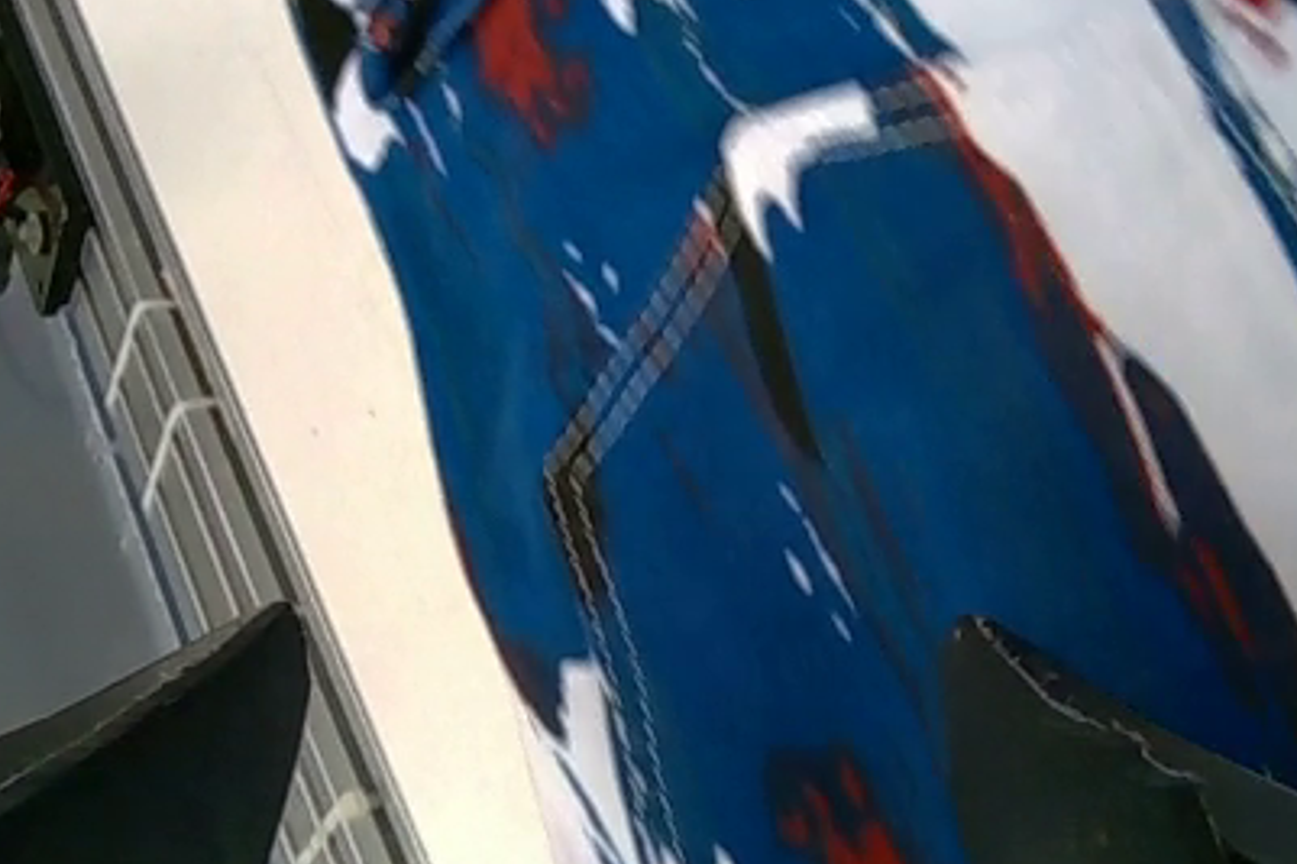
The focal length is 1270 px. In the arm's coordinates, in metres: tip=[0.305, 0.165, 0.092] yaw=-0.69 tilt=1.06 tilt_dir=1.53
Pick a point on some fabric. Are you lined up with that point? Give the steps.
Fabric: at (1078, 179)
Where the gripper would land, going straight down: (913, 582)
Gap right in the image ≈ 0.023 m
Gap up in the image ≈ 0.055 m
Image right, in the arm's axes = (cos(yaw), sin(yaw)) = (cos(-0.69), sin(-0.69)) = (0.771, -0.637)
Image up, in the arm's axes = (-sin(yaw), cos(yaw)) = (0.637, 0.771)
Move = gap right × image right + gap up × image up = 0.023 × (0.771, -0.637) + 0.055 × (0.637, 0.771) = (0.053, 0.028) m
New position = tip + move = (0.305, 0.165) + (0.053, 0.028) = (0.358, 0.193) m
Length of the move = √(0.053² + 0.028²) = 0.060 m
Lined up (within 0.02 m)? 0.060 ≥ 0.02, so no
